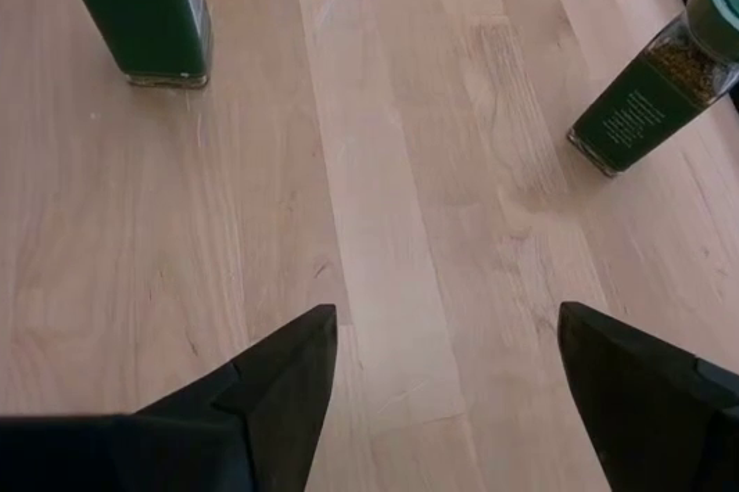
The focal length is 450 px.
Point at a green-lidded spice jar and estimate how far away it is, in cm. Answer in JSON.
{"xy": [735, 28], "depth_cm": 18.0}
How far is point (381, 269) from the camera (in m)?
0.227
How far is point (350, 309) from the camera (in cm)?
21.7
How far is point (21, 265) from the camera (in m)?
0.195
